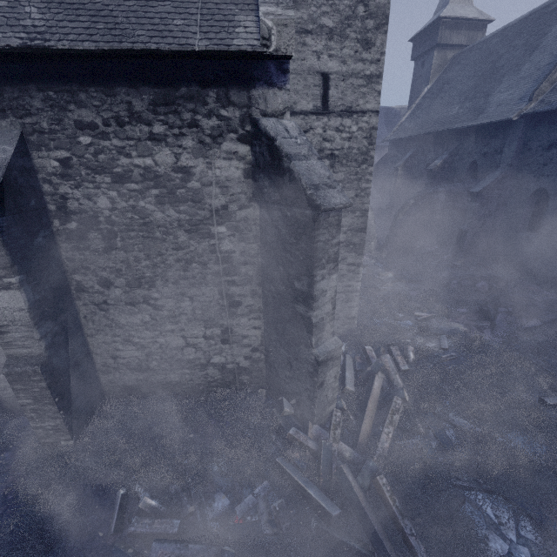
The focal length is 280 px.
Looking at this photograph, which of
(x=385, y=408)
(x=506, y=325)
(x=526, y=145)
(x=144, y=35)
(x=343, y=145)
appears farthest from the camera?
(x=526, y=145)

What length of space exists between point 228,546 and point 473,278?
41.9ft

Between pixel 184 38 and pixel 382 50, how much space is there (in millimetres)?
4919

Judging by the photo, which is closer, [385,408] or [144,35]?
[144,35]

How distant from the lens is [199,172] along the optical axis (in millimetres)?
4883

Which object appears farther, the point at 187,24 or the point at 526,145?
the point at 526,145

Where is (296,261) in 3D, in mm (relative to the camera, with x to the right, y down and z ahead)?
(297, -282, 4629)

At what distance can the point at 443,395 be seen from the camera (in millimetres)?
6781

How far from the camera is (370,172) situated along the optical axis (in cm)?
744

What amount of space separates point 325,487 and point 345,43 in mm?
9015

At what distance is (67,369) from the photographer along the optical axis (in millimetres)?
5316

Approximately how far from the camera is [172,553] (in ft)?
12.6

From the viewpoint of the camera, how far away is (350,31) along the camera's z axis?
6234 mm

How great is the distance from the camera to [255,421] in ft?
19.5

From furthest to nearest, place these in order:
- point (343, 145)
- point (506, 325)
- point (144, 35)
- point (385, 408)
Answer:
point (506, 325) > point (343, 145) > point (385, 408) > point (144, 35)

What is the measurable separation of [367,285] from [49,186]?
36.8 feet

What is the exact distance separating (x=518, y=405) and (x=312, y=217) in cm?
655

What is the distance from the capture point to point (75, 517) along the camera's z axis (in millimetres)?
4480

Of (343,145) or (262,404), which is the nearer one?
(262,404)

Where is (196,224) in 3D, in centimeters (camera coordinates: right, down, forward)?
(-154, -102, 521)

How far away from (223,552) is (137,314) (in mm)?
4193

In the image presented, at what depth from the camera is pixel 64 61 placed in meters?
4.16

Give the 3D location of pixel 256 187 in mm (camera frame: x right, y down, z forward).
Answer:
(-394, -1615, 4945)
